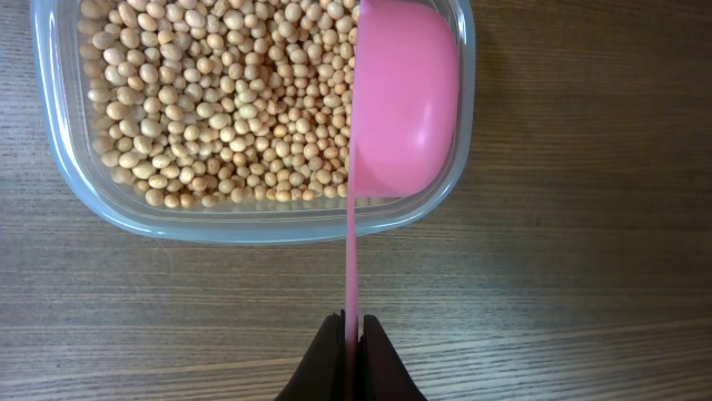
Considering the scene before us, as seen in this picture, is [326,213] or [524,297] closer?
[326,213]

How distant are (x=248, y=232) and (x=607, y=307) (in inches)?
10.96

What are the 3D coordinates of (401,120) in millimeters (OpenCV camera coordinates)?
(15, -24, 109)

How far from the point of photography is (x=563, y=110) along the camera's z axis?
0.782 ft

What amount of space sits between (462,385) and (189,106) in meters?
0.255

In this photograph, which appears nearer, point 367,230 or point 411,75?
point 411,75

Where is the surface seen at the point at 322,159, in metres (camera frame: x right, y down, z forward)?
(-0.014, -0.019, 0.173)

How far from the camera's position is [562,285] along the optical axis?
0.262m

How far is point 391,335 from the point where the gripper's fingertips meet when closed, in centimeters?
16.2

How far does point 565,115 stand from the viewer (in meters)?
0.239

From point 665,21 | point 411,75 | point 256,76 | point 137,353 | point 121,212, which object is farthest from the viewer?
point 665,21

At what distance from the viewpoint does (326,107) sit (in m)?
0.176

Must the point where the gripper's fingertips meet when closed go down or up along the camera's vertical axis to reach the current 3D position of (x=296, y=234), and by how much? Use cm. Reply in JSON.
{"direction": "up", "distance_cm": 2.1}

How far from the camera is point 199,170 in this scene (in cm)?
15.3

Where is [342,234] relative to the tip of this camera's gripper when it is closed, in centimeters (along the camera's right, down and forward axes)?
(-0.4, -2.0, 5.7)

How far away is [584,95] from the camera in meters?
0.239

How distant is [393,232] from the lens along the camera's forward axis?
0.233m

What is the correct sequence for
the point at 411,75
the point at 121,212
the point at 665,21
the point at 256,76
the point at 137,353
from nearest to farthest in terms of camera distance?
the point at 411,75 < the point at 121,212 < the point at 256,76 < the point at 137,353 < the point at 665,21

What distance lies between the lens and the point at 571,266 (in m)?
0.260

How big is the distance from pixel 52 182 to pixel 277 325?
150 millimetres

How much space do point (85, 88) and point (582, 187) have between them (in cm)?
28.7

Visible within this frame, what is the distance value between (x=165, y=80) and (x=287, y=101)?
52 millimetres

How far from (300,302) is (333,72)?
0.459 feet

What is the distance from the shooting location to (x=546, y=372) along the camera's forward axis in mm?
273

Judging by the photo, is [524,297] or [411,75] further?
[524,297]

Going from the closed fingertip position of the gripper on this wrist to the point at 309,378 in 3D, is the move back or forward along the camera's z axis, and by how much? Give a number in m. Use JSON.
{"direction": "back", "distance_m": 0.033}

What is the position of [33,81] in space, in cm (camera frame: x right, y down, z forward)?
(-16.3, -6.0, 18.3)
